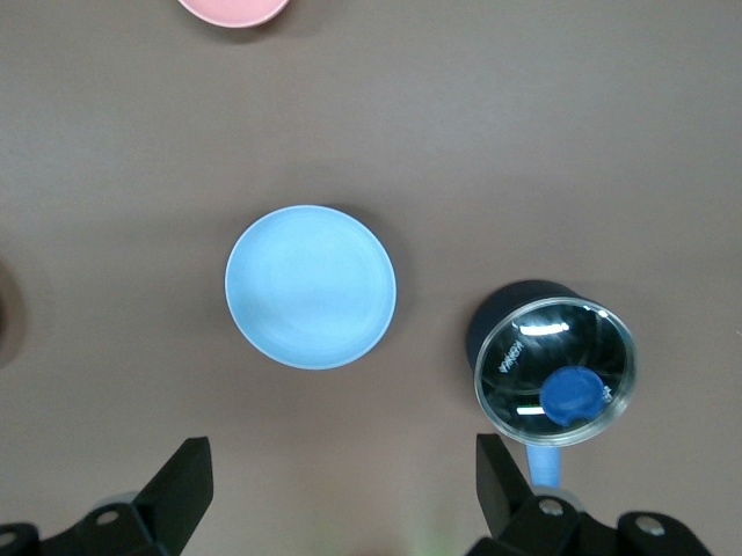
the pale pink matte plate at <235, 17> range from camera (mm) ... 448
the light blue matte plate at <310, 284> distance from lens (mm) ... 543
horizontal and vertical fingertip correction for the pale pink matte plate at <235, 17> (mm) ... left: 125, then up: 289
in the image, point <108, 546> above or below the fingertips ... below
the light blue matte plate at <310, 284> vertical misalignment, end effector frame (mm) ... up: 10
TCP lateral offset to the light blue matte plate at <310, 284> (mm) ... left: 63
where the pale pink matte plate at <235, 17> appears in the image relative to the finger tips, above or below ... above
